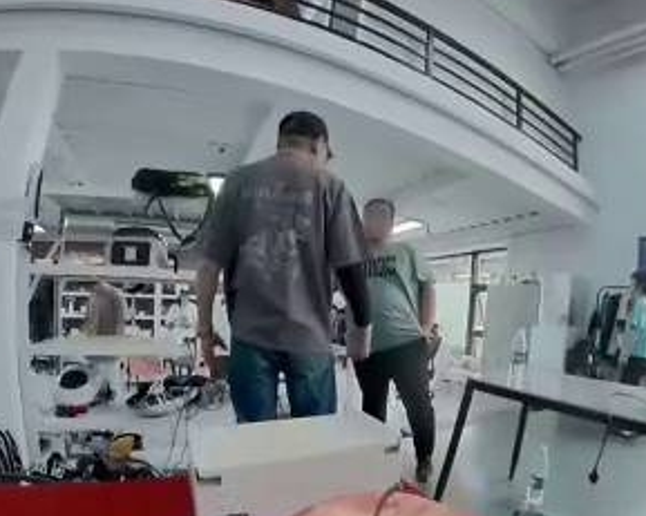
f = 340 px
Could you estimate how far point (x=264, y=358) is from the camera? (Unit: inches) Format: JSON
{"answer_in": 44.0}
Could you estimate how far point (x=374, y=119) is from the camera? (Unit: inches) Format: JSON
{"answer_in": 93.3}
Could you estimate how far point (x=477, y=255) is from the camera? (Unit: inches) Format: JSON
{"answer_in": 219.8}
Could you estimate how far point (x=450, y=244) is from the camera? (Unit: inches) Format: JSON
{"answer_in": 222.4}
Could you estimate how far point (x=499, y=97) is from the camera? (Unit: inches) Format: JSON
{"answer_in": 132.7}
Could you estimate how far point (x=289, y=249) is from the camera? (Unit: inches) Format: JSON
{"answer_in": 45.1}
